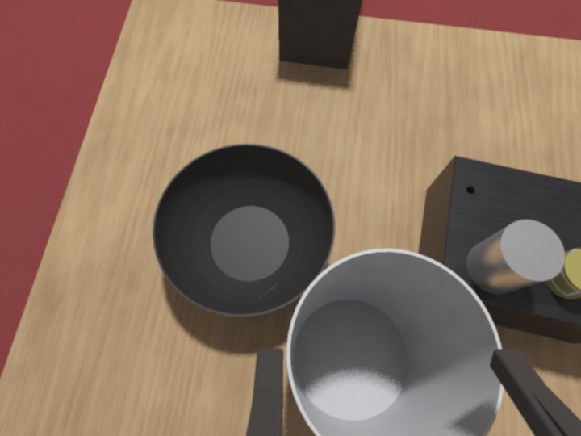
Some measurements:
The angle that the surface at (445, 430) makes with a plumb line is 1°.
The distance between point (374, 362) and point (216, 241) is 12 centimeters.
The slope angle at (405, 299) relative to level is 88°.
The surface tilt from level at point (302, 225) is 41°.
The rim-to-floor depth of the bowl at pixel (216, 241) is 4 centimeters.
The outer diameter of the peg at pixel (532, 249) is 3 centimeters.
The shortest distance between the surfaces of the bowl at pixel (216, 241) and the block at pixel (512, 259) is 6 centimeters.
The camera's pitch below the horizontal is 70°.
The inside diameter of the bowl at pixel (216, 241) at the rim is 10 centimeters.
